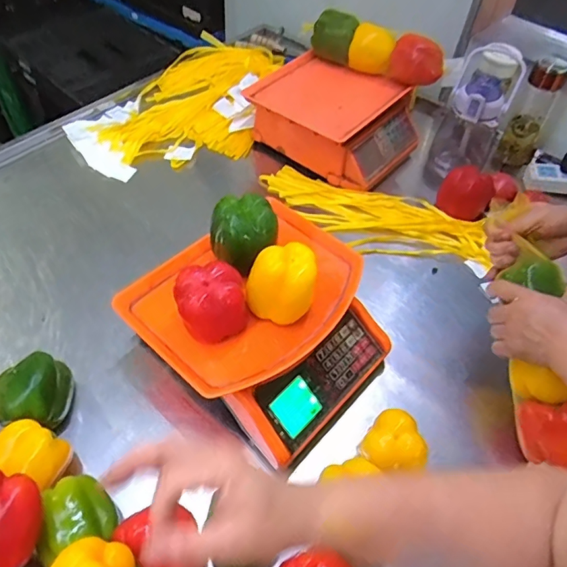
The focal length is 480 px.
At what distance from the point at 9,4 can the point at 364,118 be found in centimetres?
141.7

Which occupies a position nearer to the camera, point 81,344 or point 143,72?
point 81,344

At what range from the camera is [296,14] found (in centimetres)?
133.2

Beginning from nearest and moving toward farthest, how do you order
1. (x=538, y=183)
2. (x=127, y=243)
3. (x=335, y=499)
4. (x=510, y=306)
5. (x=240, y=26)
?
(x=335, y=499) → (x=510, y=306) → (x=127, y=243) → (x=538, y=183) → (x=240, y=26)

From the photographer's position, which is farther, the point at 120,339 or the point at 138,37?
the point at 138,37

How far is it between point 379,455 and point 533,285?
0.285 meters

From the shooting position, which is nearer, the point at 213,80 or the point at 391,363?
the point at 391,363

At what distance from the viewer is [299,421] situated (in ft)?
1.949

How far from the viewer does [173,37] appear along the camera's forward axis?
5.302 ft

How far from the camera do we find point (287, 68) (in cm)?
100.7

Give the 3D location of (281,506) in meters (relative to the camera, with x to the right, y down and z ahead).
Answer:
(-0.002, 0.146, 0.315)

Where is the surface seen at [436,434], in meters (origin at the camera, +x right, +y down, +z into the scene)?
(0.212, 0.209, 0.661)

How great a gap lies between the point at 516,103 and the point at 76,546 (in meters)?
1.041

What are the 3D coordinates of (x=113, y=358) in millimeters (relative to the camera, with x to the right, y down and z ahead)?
(-236, 104, 666)

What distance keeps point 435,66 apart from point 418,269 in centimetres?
39.6

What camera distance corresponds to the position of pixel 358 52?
37.21 inches

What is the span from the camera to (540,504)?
36.2cm

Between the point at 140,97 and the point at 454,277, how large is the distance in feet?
2.540

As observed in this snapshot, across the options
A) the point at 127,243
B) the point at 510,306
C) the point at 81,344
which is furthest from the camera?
the point at 127,243

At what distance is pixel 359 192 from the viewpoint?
0.912 metres

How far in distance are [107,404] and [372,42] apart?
0.804 metres

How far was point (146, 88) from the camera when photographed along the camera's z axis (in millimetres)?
1096

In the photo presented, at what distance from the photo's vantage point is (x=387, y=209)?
902 millimetres
